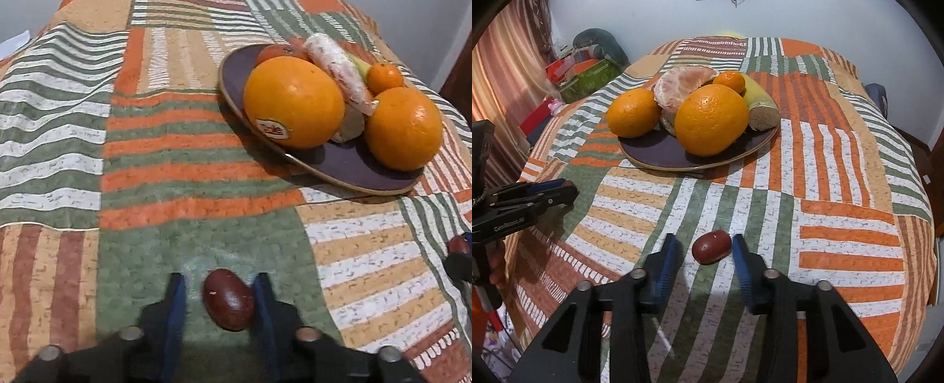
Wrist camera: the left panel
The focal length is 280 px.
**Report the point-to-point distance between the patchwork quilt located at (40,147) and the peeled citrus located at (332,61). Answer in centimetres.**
about 20.4cm

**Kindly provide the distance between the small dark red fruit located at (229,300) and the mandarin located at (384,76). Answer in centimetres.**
about 21.1cm

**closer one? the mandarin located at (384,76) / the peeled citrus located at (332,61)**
the peeled citrus

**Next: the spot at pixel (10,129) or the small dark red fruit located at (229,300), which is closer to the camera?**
the small dark red fruit located at (229,300)

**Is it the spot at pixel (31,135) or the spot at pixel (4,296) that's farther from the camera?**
the spot at pixel (31,135)

